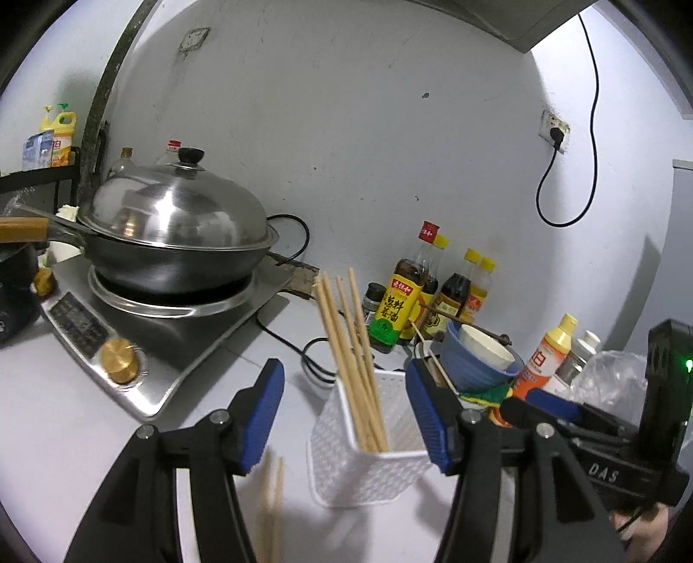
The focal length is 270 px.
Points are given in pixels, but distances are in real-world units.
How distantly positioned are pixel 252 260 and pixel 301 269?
0.927ft

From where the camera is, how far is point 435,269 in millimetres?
521

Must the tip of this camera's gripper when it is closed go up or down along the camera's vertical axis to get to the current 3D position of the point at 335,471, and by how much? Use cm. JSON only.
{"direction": "down", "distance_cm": 11.2}

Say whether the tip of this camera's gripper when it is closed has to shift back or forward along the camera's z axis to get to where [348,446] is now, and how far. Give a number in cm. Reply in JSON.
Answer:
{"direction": "forward", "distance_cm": 4.3}

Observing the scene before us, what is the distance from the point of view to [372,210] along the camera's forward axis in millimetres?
550

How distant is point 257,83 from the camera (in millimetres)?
462

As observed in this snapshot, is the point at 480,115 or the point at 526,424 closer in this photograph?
the point at 526,424

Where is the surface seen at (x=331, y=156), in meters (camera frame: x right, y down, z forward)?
(-0.025, -0.300, 0.517)

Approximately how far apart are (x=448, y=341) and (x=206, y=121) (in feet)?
2.446

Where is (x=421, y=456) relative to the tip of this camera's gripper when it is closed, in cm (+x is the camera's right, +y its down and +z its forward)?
(6.2, 9.3, 4.6)

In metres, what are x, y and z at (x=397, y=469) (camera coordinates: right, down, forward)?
(0.045, 0.142, 0.181)

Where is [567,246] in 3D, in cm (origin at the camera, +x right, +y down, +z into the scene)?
(58.1, -12.8, 49.9)

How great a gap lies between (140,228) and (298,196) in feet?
1.276

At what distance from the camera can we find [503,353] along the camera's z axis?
42.5 centimetres

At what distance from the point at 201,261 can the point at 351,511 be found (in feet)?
1.000

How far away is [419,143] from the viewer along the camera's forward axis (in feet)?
1.590

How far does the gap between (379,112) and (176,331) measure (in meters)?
0.551

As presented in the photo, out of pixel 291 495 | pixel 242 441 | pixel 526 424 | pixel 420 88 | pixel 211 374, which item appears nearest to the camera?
pixel 242 441

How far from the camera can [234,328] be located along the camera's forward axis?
0.991 feet

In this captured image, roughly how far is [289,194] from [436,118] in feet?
1.221

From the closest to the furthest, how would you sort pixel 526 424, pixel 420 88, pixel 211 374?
pixel 526 424, pixel 211 374, pixel 420 88

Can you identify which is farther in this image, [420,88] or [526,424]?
[420,88]

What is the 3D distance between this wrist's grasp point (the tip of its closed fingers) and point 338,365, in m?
0.098

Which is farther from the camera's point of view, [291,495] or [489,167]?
[489,167]

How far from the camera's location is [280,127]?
0.502 m

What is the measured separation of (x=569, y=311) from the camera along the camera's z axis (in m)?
0.553

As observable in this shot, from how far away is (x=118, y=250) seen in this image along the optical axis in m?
0.193
